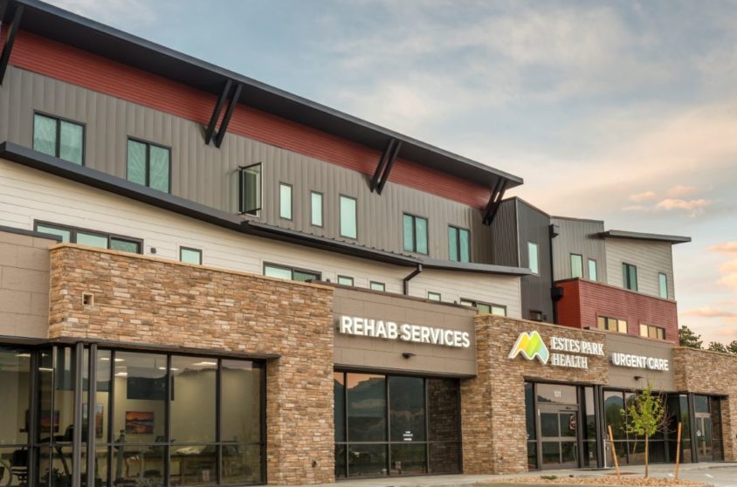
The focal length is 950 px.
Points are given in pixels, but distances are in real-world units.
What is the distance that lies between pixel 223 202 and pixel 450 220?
1142cm

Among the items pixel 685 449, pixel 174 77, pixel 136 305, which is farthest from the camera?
pixel 685 449

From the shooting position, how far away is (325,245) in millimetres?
29450

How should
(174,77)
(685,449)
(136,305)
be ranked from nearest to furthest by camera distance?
(136,305) → (174,77) → (685,449)

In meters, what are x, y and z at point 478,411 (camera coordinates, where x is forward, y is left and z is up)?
(30.74, -3.60, -5.47)

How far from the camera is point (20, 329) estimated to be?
772 inches

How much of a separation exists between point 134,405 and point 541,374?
16.3 m

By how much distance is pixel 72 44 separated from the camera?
24.7 m

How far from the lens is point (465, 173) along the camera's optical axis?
1451 inches

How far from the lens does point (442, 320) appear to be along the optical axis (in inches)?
1180

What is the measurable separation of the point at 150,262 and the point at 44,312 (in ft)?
8.82

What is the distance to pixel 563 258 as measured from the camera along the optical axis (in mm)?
41358

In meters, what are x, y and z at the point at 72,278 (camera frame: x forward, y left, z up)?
(20.07, 6.25, -0.75)

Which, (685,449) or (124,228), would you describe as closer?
(124,228)

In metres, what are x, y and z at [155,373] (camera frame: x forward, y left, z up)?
(22.21, 4.97, -3.03)

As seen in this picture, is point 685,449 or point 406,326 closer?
point 406,326

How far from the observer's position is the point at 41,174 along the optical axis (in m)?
22.5

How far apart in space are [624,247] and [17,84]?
1207 inches

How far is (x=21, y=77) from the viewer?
2338 centimetres

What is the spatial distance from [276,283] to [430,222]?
11773 millimetres

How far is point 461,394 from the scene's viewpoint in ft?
103

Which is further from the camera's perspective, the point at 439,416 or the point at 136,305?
the point at 439,416

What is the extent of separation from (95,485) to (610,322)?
26841 millimetres
